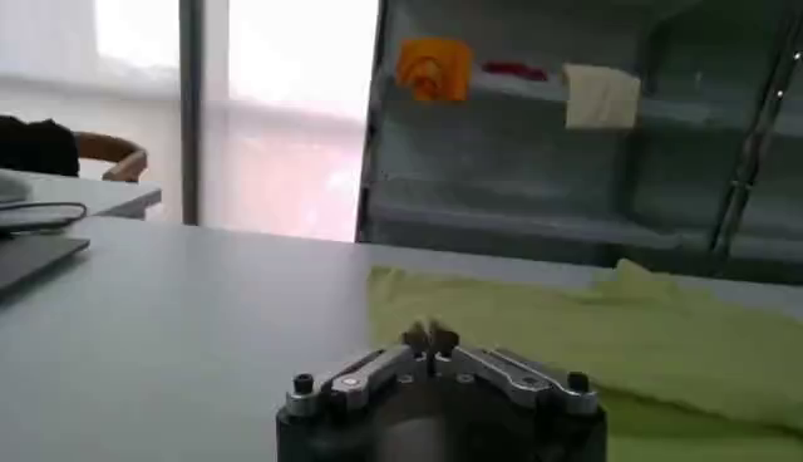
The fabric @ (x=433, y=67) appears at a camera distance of 101.0 centimetres.
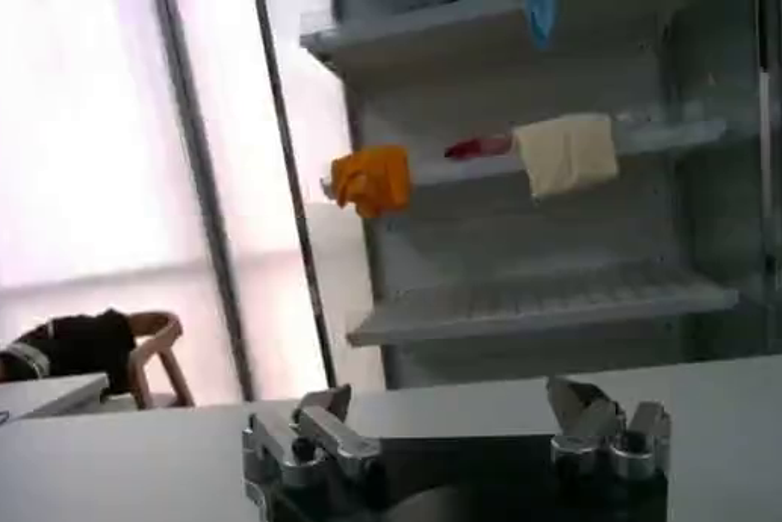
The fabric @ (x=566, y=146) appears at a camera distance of 108.4 centimetres.
